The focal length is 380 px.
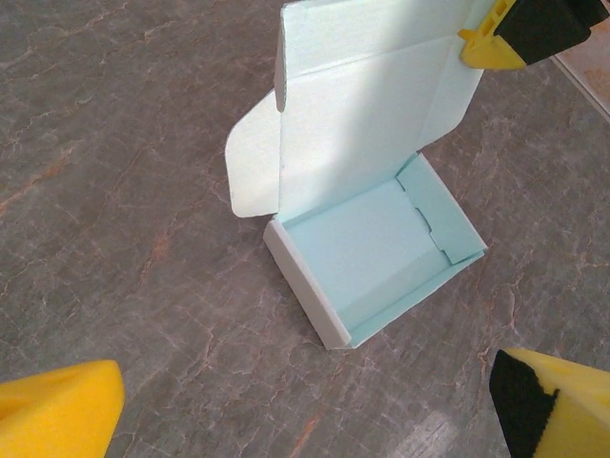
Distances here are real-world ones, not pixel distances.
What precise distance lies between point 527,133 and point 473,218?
0.16m

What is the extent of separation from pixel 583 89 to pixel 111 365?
2.078 ft

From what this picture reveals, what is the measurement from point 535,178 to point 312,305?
12.22 inches

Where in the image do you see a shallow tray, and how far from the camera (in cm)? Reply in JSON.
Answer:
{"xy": [367, 248], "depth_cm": 32.3}

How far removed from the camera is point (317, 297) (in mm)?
260

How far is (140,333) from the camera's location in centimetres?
25.6

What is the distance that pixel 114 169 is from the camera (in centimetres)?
29.2

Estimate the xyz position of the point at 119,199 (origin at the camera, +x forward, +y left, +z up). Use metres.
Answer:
(0.285, 0.138, 0.023)

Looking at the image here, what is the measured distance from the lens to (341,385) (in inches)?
10.97

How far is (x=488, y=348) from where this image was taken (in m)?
0.32

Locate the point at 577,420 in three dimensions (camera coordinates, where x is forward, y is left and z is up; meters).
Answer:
(0.065, -0.049, -0.033)

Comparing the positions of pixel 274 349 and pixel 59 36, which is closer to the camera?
pixel 274 349

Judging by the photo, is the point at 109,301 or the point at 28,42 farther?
the point at 28,42

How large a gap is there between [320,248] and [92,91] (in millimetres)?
232

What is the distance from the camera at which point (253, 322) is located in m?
0.28

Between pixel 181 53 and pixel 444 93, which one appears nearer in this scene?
pixel 444 93

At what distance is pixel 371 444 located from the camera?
26.9 cm

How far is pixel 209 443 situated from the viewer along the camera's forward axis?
243 mm
